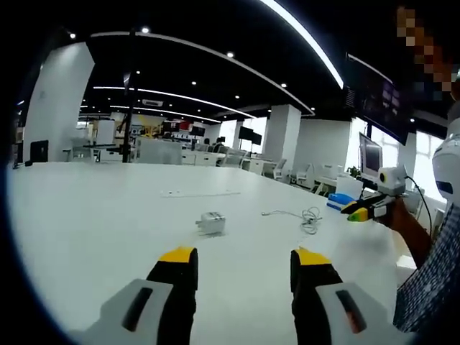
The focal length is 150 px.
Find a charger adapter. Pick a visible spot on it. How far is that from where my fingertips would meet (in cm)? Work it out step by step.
Where the fingertips would meet: pixel (236, 235), depth ≈ 12.4 cm
Charger adapter: pixel (211, 223), depth ≈ 27.2 cm
Ahead = object depth - fingertip depth = 27.2 - 12.4 = 14.8 cm
Right of the fingertips ≈ -5.0 cm
Down from the fingertips ≈ 3.6 cm
Total distance = sqrt(ahead^2 + right^2 + down^2) = sqrt(14.8^2 + (-5.0)^2 + 3.6^2) = 16.0 cm
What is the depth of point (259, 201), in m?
0.533
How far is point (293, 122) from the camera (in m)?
4.358
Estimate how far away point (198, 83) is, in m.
3.802
